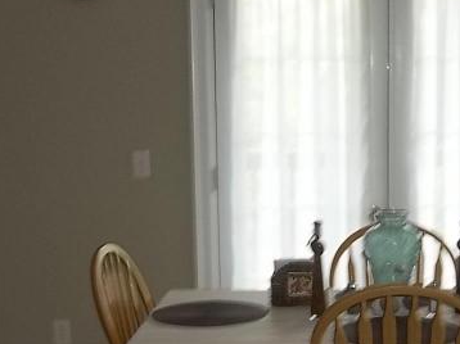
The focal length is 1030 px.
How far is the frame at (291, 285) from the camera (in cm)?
335.7
